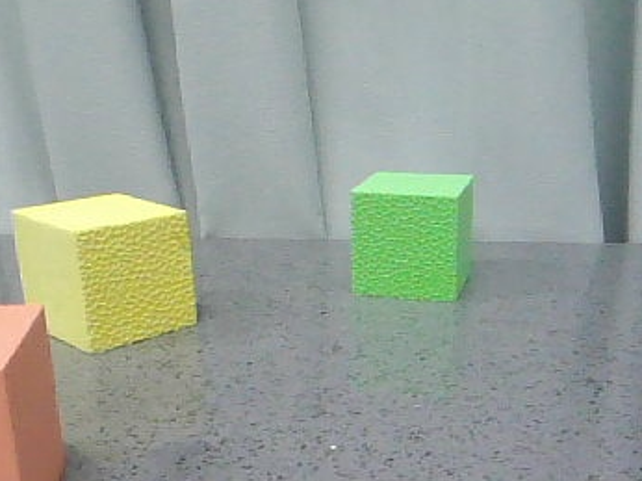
To push the green cube located at (412, 234) toward the yellow textured cube located at (108, 270), which side of the green cube located at (412, 234) does my hand go on, right or left, from the camera's view?
1. left 2. right
2.
Suppose the frame were flipped horizontally; would the green cube located at (412, 234) then be leftward of the yellow textured cube located at (108, 270)?
1. yes 2. no
1.
